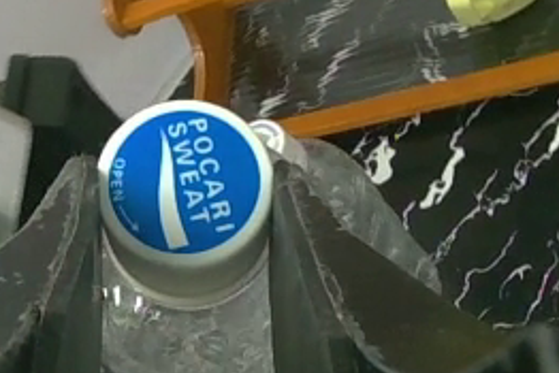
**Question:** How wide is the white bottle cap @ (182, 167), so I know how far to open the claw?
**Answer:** 2.6 centimeters

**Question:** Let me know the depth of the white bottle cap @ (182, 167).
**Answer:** 13.1 centimeters

